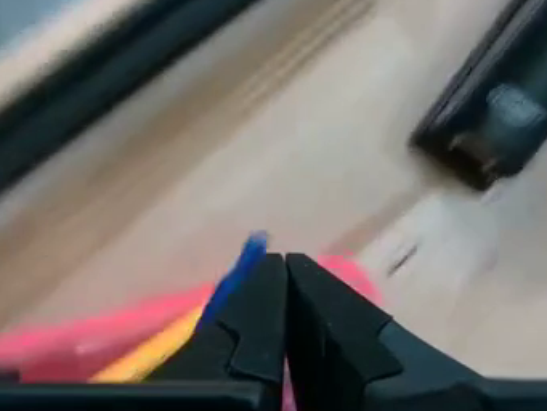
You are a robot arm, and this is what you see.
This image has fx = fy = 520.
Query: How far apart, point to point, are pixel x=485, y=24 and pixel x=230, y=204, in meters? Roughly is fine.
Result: 0.12 m
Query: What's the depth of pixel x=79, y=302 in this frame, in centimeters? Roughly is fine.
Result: 17 cm
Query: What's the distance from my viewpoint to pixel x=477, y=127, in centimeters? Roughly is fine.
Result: 16 cm
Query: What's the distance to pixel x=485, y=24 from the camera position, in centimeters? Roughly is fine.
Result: 20 cm
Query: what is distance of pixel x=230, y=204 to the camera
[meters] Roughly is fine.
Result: 0.18 m
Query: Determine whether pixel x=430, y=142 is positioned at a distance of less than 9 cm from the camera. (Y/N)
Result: N
